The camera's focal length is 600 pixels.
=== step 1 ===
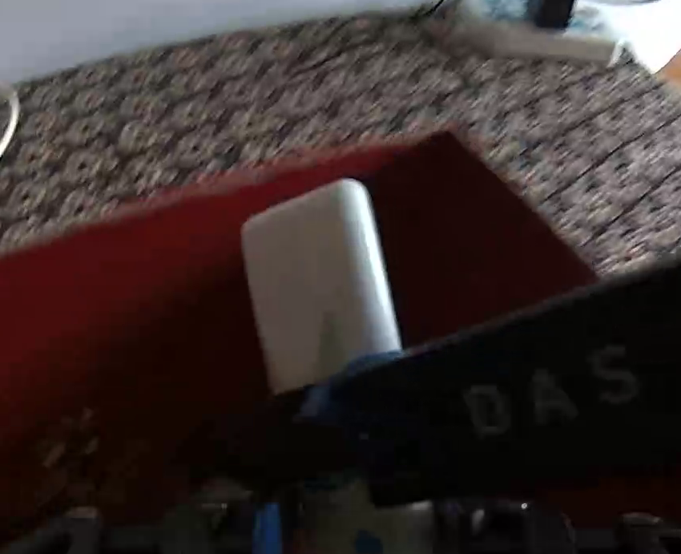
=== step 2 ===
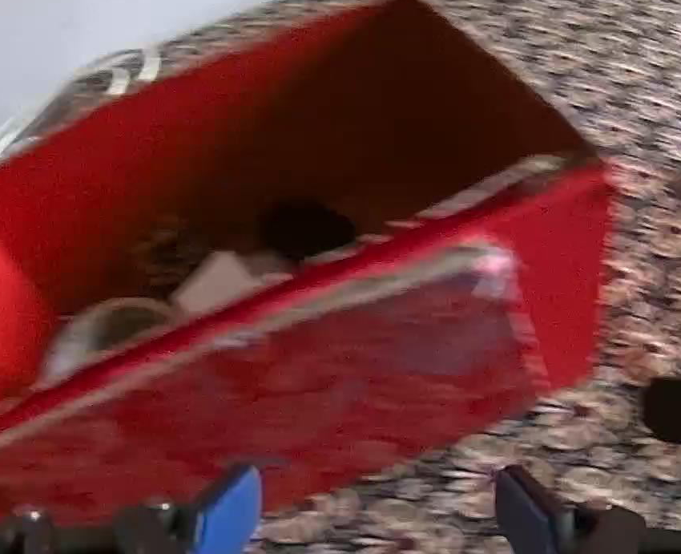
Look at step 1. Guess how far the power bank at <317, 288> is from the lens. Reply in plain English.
Somewhere near 4.8 inches.
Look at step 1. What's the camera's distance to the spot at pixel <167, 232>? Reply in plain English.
Its depth is about 8.0 inches.
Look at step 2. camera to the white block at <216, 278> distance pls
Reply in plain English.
Looks like 12.2 inches.
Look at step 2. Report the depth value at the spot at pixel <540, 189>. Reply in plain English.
It's about 6.9 inches away.
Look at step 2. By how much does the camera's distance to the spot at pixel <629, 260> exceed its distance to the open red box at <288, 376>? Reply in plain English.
Something like 4.5 inches.
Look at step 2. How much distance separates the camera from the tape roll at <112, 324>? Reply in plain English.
Around 10.1 inches.
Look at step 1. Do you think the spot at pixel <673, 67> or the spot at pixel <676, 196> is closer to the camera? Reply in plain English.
Going with the spot at pixel <676, 196>.
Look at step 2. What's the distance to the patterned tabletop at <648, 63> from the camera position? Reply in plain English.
16.3 inches, roughly.
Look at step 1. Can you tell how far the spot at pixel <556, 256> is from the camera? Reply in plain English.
7.9 inches, roughly.
